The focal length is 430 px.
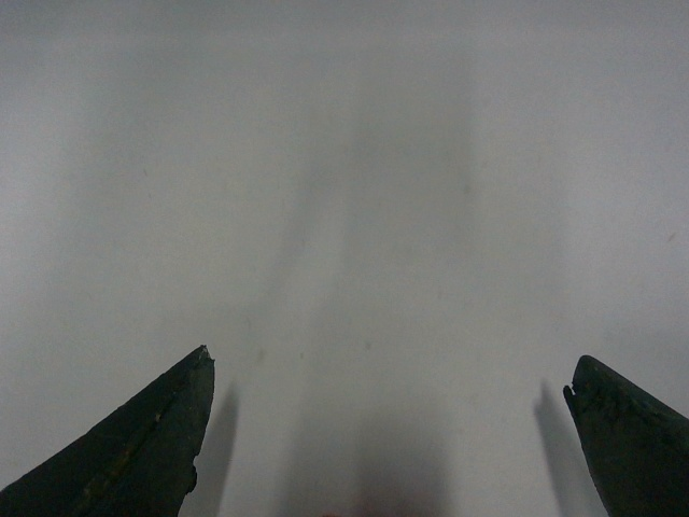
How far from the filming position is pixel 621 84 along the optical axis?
16.2 centimetres

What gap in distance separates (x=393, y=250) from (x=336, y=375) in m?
0.045

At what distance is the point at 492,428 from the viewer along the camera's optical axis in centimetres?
11.8

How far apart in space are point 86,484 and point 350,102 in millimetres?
152

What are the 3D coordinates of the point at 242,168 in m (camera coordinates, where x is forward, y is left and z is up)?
(0.165, 0.042, 0.038)

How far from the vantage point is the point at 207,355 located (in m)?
0.094

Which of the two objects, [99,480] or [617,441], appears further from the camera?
[617,441]

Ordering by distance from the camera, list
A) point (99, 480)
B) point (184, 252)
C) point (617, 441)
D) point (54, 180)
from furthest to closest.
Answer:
point (54, 180) > point (184, 252) > point (617, 441) > point (99, 480)

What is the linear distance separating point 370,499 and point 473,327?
0.184 ft

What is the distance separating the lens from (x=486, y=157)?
0.510 feet

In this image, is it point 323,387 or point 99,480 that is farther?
point 323,387

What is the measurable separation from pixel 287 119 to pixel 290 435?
0.390ft

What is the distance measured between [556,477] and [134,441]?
10.1 cm

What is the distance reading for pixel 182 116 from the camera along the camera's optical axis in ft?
0.595

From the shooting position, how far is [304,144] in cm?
16.7

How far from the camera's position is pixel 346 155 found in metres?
0.162

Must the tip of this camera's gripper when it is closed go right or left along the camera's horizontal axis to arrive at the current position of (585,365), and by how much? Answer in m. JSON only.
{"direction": "right", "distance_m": 0.042}

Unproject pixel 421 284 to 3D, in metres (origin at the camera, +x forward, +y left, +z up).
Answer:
(0.138, -0.022, -0.006)

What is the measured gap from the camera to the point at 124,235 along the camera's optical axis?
159 millimetres

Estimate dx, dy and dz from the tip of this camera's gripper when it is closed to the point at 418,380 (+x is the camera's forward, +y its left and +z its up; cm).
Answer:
(2.4, -1.0, -1.0)

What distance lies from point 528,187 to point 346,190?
0.063 metres

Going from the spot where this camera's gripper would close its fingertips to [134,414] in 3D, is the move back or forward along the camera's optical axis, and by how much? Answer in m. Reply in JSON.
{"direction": "back", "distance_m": 0.026}

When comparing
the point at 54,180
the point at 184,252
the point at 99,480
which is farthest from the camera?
the point at 54,180

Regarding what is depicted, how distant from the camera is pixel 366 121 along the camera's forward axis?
168 millimetres

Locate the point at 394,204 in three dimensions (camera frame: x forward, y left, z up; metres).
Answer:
(0.151, -0.014, 0.022)

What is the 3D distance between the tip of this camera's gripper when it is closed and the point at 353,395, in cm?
3.0

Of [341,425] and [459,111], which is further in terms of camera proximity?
[459,111]
